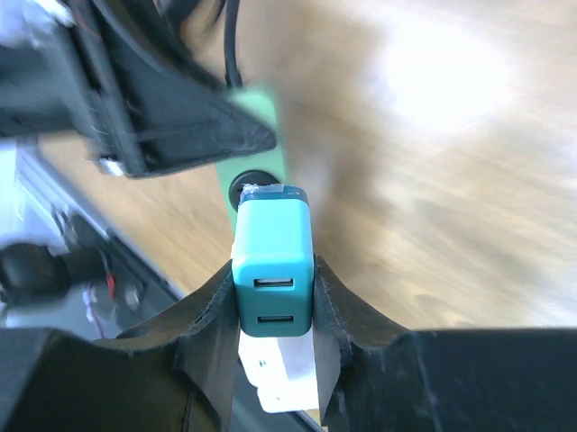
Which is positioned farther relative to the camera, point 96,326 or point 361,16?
point 96,326

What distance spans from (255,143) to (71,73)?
92 millimetres

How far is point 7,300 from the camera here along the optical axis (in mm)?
402

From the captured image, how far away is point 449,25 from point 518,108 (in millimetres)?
70

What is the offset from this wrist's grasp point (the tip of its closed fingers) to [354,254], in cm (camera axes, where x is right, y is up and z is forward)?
(6.0, -1.1, 15.4)

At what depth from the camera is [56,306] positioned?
1.538 feet

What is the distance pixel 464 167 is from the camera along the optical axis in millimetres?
243

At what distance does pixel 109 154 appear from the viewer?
0.183 m

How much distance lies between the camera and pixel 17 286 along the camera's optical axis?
403mm

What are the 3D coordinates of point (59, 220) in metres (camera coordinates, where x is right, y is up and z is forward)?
(-0.390, -0.004, 0.596)

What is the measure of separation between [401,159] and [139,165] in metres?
0.182

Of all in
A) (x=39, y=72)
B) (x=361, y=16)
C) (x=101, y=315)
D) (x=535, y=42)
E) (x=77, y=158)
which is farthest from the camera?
(x=101, y=315)

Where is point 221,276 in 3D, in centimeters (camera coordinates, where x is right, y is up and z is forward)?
(-2.3, -1.9, 11.8)

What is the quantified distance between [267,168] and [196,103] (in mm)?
55

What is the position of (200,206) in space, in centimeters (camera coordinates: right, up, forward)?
(-10.0, 1.4, 39.9)

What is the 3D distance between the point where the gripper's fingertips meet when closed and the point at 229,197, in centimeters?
8.3

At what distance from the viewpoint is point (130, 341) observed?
0.064 metres

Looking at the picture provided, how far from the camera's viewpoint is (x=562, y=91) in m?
0.206

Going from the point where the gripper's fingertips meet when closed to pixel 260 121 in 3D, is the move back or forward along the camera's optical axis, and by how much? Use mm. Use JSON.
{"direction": "forward", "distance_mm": 43}

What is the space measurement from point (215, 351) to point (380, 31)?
253 millimetres

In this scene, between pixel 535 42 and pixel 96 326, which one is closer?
pixel 535 42

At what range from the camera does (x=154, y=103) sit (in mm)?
180

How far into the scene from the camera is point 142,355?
0.156 feet

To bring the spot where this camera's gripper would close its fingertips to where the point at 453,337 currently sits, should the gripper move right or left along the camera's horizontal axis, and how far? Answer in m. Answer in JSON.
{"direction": "right", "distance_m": 0.021}

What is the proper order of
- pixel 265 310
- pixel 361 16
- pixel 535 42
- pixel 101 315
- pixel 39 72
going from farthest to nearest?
1. pixel 101 315
2. pixel 361 16
3. pixel 535 42
4. pixel 39 72
5. pixel 265 310

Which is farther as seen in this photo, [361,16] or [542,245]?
[361,16]
